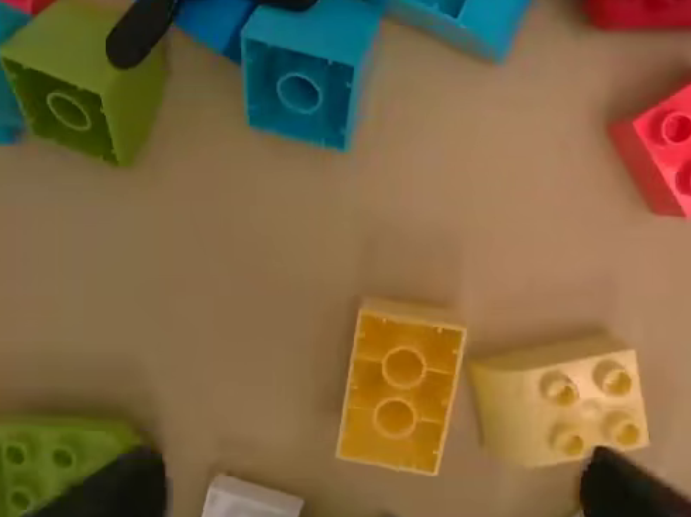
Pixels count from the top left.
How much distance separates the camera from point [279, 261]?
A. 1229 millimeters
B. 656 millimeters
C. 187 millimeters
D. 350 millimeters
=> C. 187 millimeters
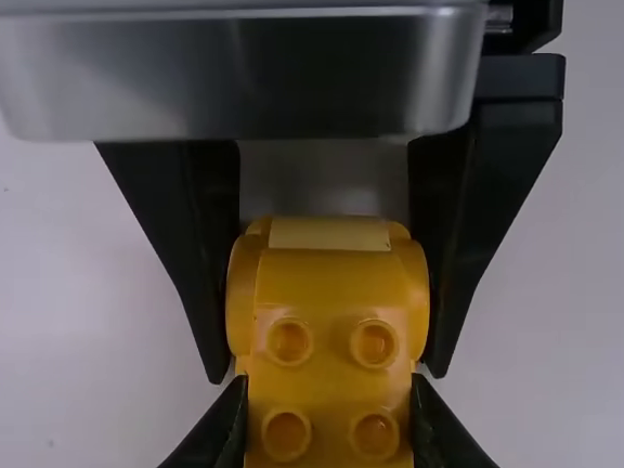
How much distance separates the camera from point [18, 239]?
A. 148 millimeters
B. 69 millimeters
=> A. 148 millimeters
